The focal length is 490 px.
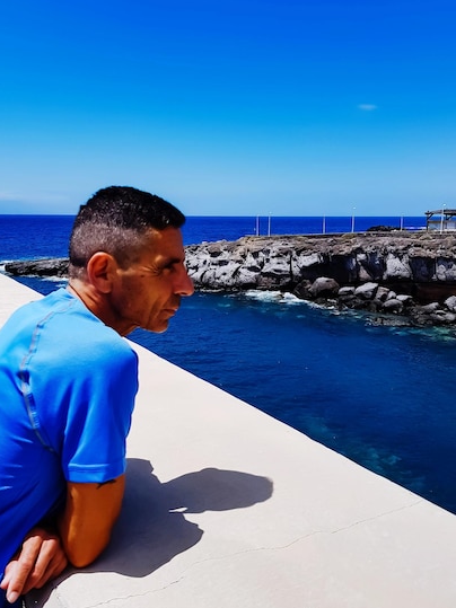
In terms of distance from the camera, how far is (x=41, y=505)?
5.69 feet

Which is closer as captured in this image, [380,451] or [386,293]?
[380,451]

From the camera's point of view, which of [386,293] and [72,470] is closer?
[72,470]

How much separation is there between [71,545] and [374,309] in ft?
101

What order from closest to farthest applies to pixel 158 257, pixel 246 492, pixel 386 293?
pixel 158 257 → pixel 246 492 → pixel 386 293

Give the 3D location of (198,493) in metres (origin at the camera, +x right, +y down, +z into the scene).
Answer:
(-0.14, 0.89, 2.31)

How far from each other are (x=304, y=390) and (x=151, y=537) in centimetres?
1617

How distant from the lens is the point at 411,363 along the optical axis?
2087 centimetres

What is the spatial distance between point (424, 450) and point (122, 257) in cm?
1324

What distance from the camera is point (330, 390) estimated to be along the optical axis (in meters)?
17.7

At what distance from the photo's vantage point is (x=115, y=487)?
67.0 inches

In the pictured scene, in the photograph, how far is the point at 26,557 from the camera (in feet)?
5.39

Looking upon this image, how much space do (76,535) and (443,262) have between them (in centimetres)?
3223

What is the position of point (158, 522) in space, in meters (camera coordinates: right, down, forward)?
(-0.29, 0.92, 2.07)

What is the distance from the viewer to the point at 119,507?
1.80 metres

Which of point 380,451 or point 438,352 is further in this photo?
point 438,352

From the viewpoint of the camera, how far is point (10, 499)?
1.64 meters

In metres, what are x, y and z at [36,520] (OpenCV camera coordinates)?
(-0.67, 0.76, 1.73)

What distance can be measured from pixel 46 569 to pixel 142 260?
111 centimetres

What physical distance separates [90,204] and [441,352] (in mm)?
23255

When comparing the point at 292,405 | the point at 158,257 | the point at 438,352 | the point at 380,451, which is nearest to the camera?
the point at 158,257

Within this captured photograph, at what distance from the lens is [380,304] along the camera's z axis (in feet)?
102

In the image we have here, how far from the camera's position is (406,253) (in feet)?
105
